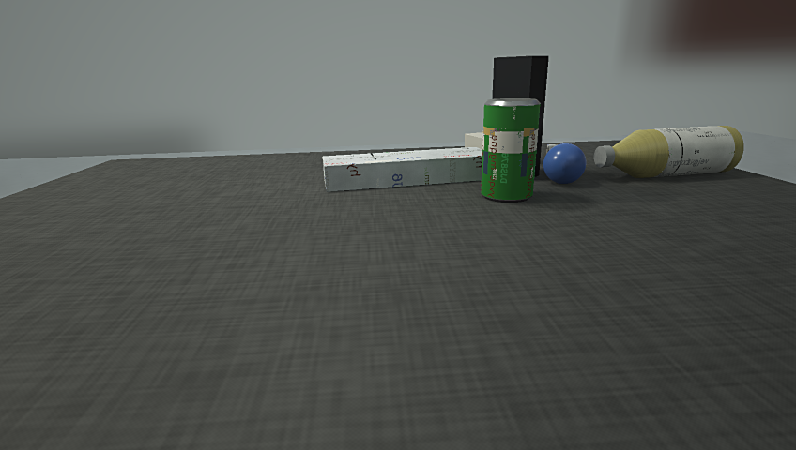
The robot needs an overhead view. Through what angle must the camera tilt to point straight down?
71 degrees.
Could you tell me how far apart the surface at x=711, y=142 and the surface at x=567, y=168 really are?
217mm.
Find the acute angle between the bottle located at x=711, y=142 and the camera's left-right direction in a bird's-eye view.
10 degrees.
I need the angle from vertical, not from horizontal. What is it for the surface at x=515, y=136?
0 degrees.
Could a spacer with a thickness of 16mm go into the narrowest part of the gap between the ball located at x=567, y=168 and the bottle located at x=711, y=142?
Yes.
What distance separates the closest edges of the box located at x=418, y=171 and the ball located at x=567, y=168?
69mm.
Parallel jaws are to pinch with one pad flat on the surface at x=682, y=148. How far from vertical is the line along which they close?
71 degrees.
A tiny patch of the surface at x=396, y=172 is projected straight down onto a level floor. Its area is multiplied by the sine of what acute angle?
0 degrees.
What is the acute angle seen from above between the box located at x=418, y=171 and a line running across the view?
11 degrees.
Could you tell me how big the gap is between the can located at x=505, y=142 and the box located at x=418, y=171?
57mm.
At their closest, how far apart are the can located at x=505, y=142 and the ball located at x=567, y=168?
52mm.
